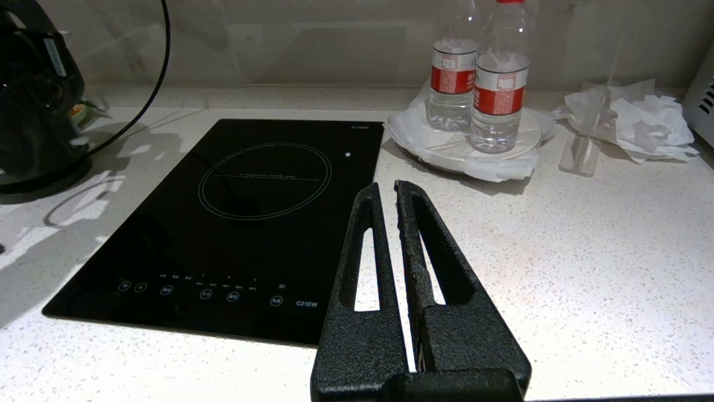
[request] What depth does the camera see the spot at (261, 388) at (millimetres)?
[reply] 321 mm
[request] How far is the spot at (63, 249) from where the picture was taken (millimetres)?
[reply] 470 mm
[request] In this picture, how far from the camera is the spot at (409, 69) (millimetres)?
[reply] 669 mm
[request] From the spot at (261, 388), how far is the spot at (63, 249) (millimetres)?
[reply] 332 mm
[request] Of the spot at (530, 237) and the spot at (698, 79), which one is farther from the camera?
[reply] The spot at (698, 79)
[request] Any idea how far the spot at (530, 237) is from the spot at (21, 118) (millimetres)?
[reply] 644 mm
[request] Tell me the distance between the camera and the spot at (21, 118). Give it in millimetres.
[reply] 488 mm
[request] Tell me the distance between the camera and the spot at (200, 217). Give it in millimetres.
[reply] 492 mm
